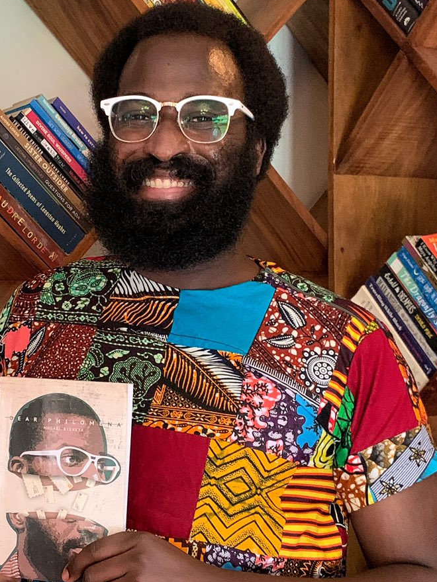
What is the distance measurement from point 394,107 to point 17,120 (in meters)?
0.75

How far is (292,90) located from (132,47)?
81cm

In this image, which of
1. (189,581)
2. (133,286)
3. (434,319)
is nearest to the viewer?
(189,581)

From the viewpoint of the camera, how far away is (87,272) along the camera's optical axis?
1427mm

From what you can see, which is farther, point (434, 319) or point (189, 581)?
point (434, 319)

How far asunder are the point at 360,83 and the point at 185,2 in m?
0.57

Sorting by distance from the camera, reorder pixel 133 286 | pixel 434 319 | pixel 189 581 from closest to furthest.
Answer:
pixel 189 581
pixel 133 286
pixel 434 319

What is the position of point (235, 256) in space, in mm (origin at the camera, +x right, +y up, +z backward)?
(24, 50, -1445)

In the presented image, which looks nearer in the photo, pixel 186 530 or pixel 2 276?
pixel 186 530

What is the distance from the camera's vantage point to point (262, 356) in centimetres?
126

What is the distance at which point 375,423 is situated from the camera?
123 centimetres

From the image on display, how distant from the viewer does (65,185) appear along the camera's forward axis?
1.87 metres

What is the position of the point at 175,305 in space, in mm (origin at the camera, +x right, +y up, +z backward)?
(-61, -21, -1332)

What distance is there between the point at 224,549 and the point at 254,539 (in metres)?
0.04

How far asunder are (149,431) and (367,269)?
932 millimetres

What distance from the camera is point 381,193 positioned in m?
2.07

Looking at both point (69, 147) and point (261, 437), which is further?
point (69, 147)

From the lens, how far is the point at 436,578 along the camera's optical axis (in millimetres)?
1191

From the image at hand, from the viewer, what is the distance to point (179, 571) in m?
1.07

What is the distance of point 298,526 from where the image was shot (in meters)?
1.21

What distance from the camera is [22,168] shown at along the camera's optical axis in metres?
1.82

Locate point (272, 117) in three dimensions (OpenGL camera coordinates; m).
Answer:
(0.09, 0.28, -1.60)

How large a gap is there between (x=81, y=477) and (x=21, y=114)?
0.93 metres
